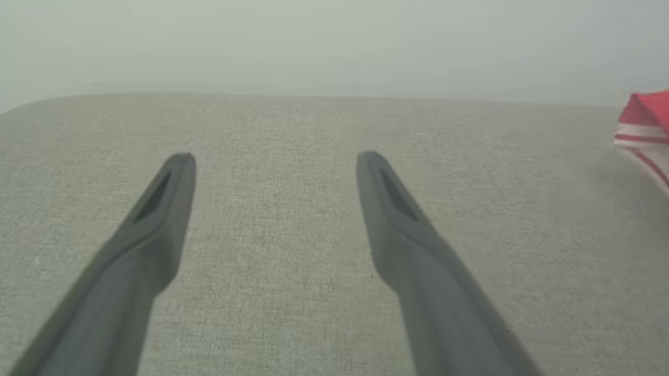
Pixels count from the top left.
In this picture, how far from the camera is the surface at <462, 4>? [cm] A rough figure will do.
around 54 centimeters
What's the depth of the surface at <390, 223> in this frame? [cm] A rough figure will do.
around 8 centimeters
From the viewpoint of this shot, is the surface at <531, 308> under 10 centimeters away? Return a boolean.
false
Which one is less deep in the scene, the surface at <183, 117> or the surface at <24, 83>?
the surface at <183, 117>
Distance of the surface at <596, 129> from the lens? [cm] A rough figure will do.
around 40 centimeters
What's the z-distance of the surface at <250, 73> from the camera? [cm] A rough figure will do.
around 60 centimeters
